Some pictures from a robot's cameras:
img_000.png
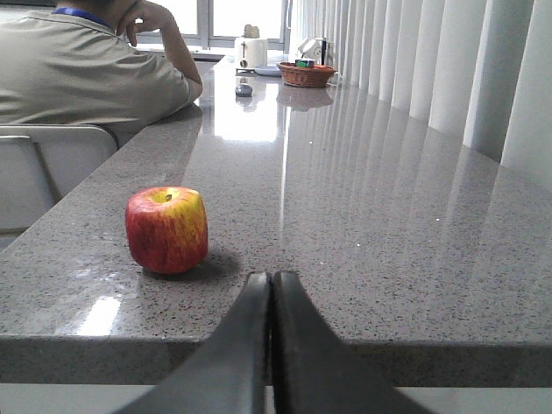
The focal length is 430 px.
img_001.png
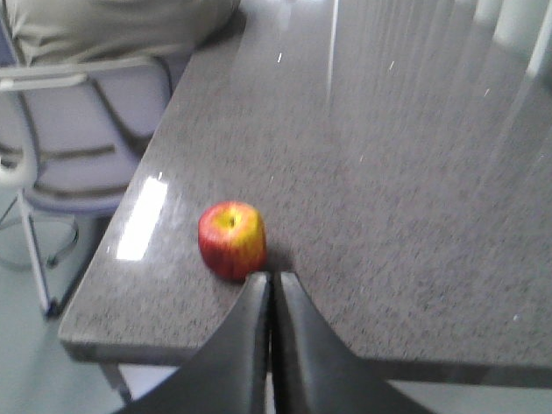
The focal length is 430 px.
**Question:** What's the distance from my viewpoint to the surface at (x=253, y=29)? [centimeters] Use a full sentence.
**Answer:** Along the camera's viewing axis, the surface at (x=253, y=29) is 104.5 centimeters out.

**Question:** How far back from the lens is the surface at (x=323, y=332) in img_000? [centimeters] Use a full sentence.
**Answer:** Relative to the camera, the surface at (x=323, y=332) in img_000 sits at a depth of 8.7 centimeters.

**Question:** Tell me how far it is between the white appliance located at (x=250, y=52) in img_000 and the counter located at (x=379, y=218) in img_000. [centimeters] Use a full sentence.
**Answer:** The actual distance between the white appliance located at (x=250, y=52) in img_000 and the counter located at (x=379, y=218) in img_000 is close to 185.3 centimeters.

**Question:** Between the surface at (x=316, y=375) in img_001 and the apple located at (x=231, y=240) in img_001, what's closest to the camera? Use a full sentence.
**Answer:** Between the surface at (x=316, y=375) in img_001 and the apple located at (x=231, y=240) in img_001, the lens is nearest to the surface at (x=316, y=375) in img_001.

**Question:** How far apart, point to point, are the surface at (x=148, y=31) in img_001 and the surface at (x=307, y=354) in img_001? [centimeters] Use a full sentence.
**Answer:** Between the surface at (x=148, y=31) in img_001 and the surface at (x=307, y=354) in img_001, the distance is 89.7 centimeters.

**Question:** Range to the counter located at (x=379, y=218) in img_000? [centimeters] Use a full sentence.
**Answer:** From where the picture was taken, the counter located at (x=379, y=218) in img_000 is about 51.1 centimeters away.

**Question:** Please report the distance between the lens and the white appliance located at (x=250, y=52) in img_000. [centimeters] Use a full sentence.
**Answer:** The camera is separated from the white appliance located at (x=250, y=52) in img_000 by 216.7 centimeters.

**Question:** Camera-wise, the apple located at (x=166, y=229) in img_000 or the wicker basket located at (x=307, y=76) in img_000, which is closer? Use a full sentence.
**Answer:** Depth-wise, of the apple located at (x=166, y=229) in img_000 and the wicker basket located at (x=307, y=76) in img_000, the nearer is the apple.

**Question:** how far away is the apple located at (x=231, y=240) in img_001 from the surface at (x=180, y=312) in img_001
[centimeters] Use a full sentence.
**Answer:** The surface at (x=180, y=312) in img_001 and the apple located at (x=231, y=240) in img_001 are 8.3 centimeters apart.

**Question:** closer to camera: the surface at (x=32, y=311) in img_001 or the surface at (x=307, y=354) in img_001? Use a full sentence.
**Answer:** In the depth comparison of the surface at (x=32, y=311) in img_001 and the surface at (x=307, y=354) in img_001, the closer one is the surface at (x=307, y=354) in img_001.

